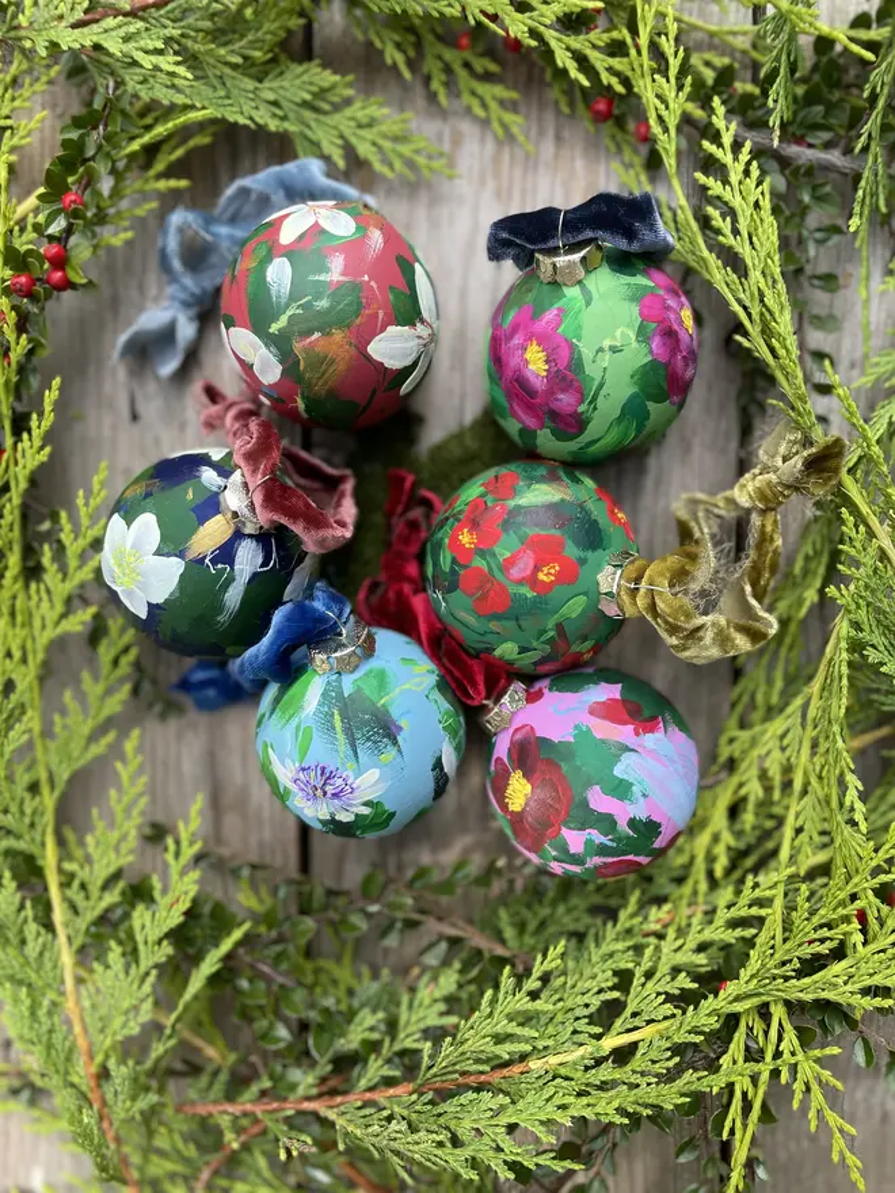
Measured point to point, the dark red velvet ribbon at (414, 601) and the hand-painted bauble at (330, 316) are 10.3 cm apart.
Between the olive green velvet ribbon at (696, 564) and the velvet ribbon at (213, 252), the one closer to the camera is the olive green velvet ribbon.
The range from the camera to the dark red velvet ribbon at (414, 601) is 40.4 cm.
